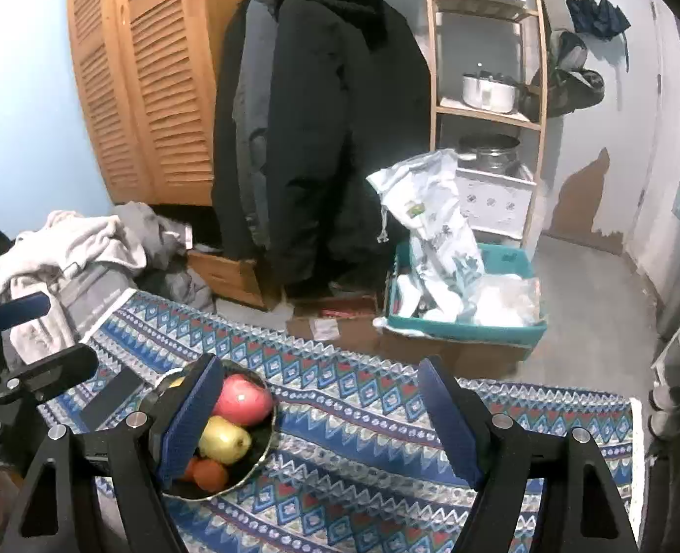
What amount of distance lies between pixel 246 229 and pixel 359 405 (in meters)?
0.53

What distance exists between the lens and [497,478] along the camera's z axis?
53 mm

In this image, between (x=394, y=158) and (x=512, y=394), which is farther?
(x=394, y=158)

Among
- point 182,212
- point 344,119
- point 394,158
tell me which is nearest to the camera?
point 344,119

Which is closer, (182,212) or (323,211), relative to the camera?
(323,211)

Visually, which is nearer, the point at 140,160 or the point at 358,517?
the point at 358,517

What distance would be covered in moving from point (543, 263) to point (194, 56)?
1614 mm

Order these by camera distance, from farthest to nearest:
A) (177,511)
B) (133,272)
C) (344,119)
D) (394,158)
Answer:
(133,272) → (394,158) → (344,119) → (177,511)

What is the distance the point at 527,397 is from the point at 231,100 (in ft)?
2.71

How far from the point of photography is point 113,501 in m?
0.27

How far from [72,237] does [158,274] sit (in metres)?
0.40

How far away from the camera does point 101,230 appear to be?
0.60 metres

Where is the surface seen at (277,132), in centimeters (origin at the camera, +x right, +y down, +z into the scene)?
(-12.1, -28.8, 55.2)

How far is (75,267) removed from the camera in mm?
504

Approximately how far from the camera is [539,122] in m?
0.57

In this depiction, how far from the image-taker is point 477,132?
0.84m

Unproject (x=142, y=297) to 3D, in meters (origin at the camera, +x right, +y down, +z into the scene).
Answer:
(-0.472, 0.050, 0.618)

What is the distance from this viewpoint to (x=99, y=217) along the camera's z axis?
0.62 metres

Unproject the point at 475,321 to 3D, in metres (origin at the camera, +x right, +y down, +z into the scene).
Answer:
(0.282, 0.091, 0.582)

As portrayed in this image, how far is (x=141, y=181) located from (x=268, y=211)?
25.02 inches

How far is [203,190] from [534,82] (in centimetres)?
103.7

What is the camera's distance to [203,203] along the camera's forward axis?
86.6cm

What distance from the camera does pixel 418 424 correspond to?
0.40m
